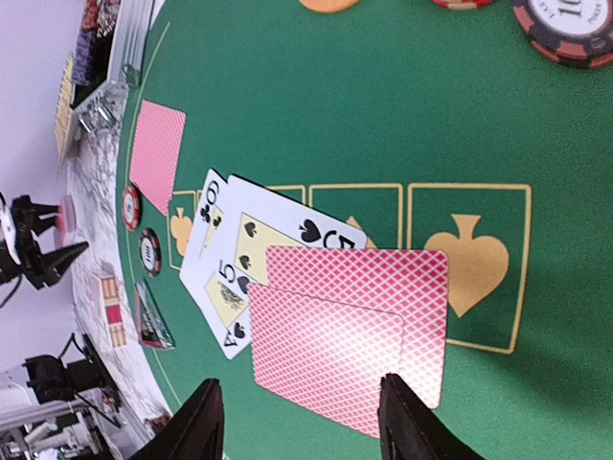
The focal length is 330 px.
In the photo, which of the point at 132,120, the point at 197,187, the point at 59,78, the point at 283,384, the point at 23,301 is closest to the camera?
the point at 283,384

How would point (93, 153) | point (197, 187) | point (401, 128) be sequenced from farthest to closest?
point (93, 153) > point (197, 187) > point (401, 128)

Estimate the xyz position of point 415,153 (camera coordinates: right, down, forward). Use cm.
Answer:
(4.1, -2.6, 10.8)

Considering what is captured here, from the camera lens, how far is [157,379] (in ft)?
0.961

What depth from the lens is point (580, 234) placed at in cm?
7.3

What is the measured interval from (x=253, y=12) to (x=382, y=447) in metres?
0.209

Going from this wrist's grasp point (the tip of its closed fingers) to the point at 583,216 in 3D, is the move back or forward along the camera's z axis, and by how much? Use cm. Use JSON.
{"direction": "back", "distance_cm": 2.1}

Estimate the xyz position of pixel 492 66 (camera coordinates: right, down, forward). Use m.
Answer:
(0.063, -0.052, 0.085)

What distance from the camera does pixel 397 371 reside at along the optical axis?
0.389 feet

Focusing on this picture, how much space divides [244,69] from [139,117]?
0.152 metres

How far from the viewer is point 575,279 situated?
7.5cm

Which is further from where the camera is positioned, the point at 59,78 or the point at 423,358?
the point at 59,78

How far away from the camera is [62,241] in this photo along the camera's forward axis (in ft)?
1.183

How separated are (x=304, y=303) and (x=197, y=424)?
0.276 ft

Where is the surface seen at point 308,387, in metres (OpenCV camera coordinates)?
(0.005, 0.080, 0.151)

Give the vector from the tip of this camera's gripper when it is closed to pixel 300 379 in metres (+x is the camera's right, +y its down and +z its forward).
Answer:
(0.000, 0.025, 0.062)

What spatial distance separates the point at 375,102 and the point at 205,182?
0.117 m

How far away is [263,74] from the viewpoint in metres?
0.154

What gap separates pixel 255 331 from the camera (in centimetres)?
17.5

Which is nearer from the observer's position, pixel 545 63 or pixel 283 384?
pixel 545 63

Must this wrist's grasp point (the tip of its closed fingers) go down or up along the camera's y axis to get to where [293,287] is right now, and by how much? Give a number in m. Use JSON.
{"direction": "up", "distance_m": 0.024}

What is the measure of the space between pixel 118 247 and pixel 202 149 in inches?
8.00

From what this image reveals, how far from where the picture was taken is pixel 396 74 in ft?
0.358

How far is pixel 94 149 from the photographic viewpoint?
38.9 cm

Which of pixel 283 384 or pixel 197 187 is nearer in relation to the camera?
pixel 283 384

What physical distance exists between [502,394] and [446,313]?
0.124ft

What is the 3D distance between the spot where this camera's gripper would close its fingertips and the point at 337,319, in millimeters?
48
